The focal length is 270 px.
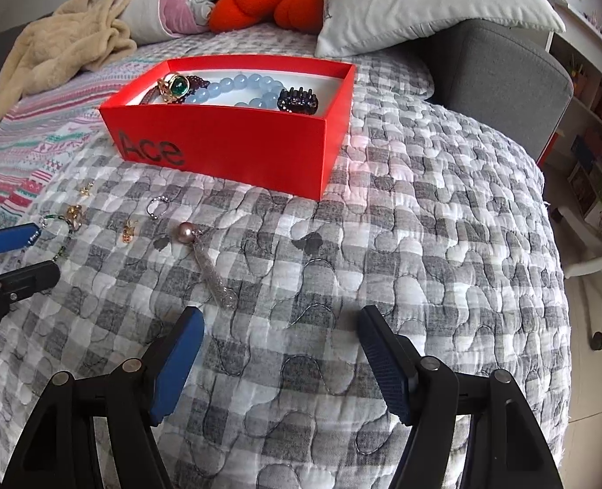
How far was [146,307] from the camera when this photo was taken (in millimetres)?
121

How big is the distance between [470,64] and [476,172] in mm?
179

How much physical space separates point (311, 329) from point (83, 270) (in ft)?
0.471

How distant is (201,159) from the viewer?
0.544 feet

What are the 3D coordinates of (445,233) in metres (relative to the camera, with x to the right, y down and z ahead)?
(0.091, -0.006, 0.152)

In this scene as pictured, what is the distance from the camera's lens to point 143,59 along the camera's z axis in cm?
47.3

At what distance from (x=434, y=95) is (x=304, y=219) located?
1.066ft

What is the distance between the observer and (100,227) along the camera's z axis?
0.149 m

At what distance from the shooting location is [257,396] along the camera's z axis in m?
0.100

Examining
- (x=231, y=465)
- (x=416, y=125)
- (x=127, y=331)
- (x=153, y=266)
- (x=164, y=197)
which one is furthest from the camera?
(x=416, y=125)

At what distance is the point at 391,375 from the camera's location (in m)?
0.078

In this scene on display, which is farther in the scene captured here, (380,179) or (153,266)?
(380,179)

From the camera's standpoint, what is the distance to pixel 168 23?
1.751 feet

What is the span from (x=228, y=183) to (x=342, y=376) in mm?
137

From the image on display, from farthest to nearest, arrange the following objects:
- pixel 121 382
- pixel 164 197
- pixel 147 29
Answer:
pixel 147 29, pixel 164 197, pixel 121 382

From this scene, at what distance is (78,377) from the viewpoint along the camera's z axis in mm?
92

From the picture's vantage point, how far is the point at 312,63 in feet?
0.559

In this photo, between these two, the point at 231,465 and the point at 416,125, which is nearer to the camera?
the point at 231,465

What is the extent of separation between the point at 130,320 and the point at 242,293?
6.2 centimetres

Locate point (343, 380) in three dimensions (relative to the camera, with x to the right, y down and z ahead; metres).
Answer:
(0.019, 0.059, 0.105)

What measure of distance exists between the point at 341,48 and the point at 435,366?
43.7 centimetres

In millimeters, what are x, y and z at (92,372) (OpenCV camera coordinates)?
(-106, 67, 96)

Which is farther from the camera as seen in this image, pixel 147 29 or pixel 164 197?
pixel 147 29
